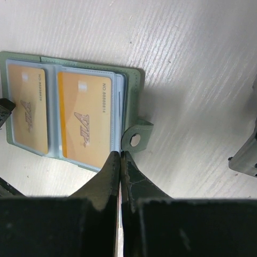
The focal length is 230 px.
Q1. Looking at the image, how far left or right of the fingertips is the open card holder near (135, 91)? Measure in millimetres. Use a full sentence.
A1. To be in line with the open card holder near (135, 91), the fingertips should slide 12 millimetres right.

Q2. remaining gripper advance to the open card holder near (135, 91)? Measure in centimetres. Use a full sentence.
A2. The fingertips would draw even with the open card holder near (135, 91) after a forward move of 6.3 centimetres.

